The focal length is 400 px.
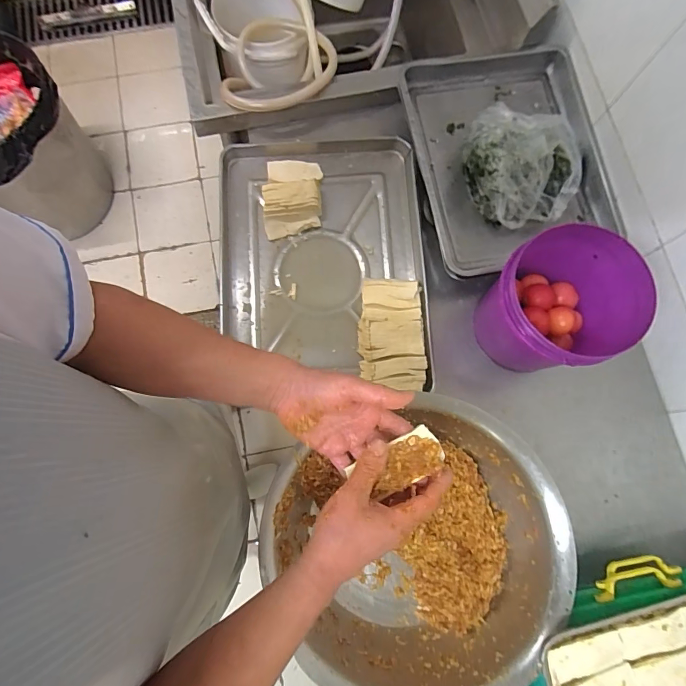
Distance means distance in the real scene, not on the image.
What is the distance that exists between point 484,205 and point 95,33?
184.3cm

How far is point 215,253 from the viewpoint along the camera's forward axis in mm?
1599

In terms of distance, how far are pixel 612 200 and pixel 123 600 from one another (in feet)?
3.408

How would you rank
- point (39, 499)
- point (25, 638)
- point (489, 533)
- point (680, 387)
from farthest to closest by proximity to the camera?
point (680, 387), point (489, 533), point (39, 499), point (25, 638)

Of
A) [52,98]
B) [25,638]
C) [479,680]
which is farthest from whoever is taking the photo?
[52,98]

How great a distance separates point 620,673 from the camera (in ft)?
1.853

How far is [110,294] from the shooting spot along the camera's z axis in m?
0.414

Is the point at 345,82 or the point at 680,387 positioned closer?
the point at 680,387

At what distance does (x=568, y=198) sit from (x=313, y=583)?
2.791 ft

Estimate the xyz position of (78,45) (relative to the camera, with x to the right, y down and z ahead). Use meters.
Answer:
(-1.097, -1.207, 1.683)

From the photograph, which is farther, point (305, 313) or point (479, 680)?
point (305, 313)

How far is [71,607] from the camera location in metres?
0.222

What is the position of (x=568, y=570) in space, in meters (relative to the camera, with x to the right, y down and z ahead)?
(0.335, 0.347, 0.609)

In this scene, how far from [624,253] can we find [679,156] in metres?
0.216

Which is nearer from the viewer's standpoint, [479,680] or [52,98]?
[479,680]

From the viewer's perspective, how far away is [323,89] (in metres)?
0.943

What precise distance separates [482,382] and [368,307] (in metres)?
0.285

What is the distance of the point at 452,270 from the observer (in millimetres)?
813

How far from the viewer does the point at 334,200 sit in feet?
2.972

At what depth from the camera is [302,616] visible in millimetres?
351

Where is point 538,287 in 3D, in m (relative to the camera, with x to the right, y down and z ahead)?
(0.360, -0.097, 0.813)

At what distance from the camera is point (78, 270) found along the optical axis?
0.393 metres

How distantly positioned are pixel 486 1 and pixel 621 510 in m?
1.081
